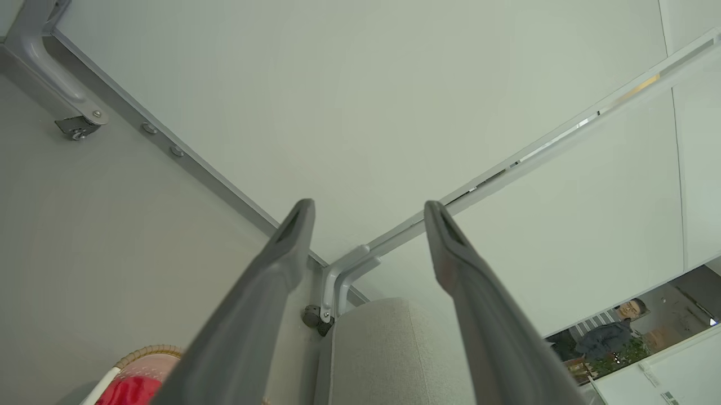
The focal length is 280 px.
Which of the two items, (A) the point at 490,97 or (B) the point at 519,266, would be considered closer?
(A) the point at 490,97

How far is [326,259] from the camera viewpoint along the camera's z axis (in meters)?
0.952

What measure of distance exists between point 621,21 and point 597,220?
62.0 centimetres

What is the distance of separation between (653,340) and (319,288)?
16.903ft

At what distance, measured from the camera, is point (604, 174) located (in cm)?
82.6

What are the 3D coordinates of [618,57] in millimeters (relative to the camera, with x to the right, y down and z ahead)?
(638, -338, 657)

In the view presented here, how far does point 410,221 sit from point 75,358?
795mm

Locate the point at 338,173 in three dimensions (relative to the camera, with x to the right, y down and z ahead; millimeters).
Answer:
(-66, -55, 785)

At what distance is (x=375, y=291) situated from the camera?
1.047 metres

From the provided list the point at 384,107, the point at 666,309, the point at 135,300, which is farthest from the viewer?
the point at 666,309

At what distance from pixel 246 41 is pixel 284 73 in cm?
10.0

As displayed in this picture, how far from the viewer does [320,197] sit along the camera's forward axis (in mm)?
820

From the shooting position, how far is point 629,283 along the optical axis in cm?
110.2

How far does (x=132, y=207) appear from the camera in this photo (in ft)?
1.912

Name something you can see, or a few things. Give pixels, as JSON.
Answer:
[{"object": "person", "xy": [608, 338]}]

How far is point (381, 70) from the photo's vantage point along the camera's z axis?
650 mm

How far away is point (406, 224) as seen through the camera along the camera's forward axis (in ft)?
2.931

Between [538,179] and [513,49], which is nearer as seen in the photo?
[513,49]
